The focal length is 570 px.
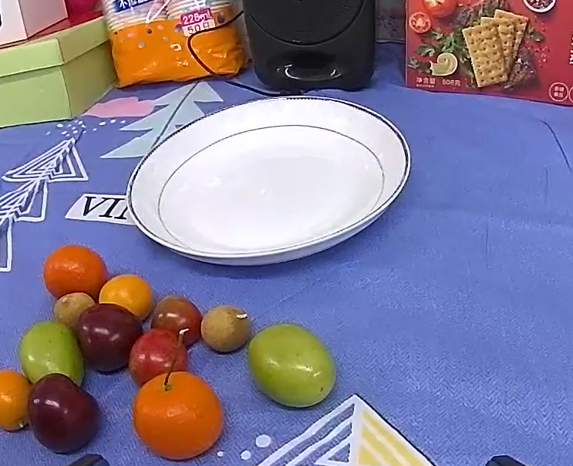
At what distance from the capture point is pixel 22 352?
0.282 meters

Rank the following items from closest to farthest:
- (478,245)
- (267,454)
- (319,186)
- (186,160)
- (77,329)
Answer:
(267,454)
(77,329)
(478,245)
(319,186)
(186,160)

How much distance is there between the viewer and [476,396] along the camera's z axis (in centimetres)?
25.7

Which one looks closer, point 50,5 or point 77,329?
point 77,329

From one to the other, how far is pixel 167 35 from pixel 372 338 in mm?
418

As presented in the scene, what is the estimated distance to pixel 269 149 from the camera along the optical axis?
46.4 cm

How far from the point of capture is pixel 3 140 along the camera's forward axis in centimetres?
56.6

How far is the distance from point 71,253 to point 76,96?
297 mm

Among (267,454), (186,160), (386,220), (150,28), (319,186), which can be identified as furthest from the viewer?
(150,28)

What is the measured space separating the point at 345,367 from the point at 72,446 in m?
0.141

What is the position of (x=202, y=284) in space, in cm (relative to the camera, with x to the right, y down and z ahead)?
(-5.2, 3.1, 35.1)

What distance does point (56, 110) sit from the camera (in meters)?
0.570

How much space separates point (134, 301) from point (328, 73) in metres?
0.316

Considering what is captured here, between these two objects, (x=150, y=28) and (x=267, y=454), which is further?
(x=150, y=28)

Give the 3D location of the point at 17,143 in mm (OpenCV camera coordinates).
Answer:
(-278, -100, 550)

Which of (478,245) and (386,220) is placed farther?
(386,220)

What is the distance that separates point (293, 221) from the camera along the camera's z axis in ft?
1.272

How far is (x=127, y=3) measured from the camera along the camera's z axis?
559mm

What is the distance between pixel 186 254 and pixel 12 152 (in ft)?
1.001

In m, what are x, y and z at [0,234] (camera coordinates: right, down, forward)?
(-0.228, -0.005, 0.420)

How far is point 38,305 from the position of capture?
347 mm

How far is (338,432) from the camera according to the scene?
24.7cm

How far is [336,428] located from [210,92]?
0.415 meters
